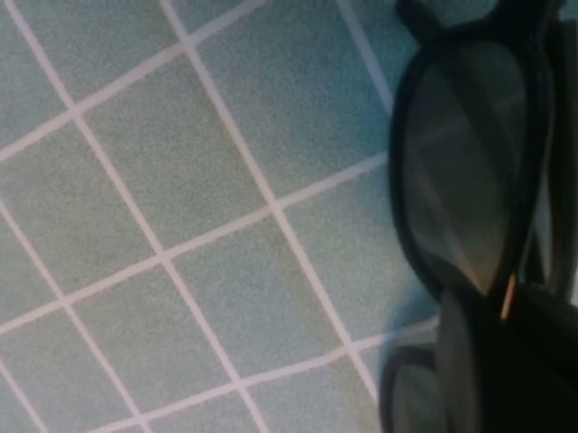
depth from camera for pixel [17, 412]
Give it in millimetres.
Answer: 196
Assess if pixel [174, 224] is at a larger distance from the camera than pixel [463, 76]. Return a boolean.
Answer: True
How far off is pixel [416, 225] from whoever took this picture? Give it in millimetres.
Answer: 146
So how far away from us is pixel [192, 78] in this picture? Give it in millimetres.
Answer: 145
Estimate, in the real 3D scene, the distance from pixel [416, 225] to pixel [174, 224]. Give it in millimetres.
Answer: 69
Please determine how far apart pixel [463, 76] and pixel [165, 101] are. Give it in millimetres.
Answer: 77
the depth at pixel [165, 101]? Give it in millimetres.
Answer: 148
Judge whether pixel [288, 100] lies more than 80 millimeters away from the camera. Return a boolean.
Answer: True
